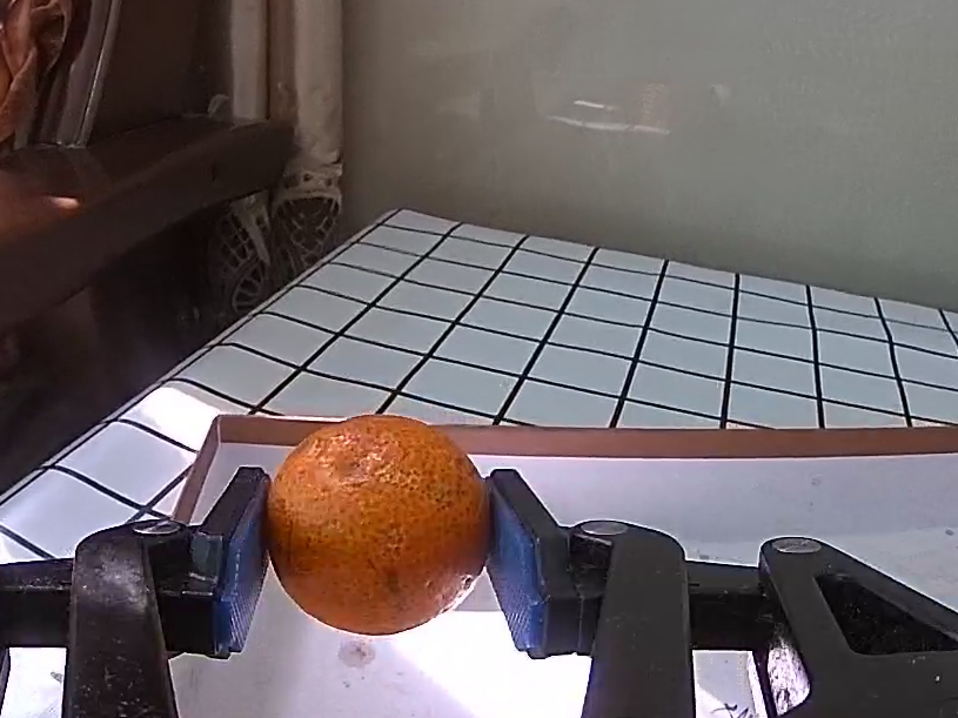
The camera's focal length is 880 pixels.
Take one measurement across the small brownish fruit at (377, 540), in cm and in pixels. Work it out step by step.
Real size: about 3.4 cm
Edge pixels: (377, 416), (377, 633)
Size in pixels = 633 - 416 = 217 px
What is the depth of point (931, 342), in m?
0.443
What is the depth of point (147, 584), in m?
0.087
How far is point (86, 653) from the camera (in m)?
0.073
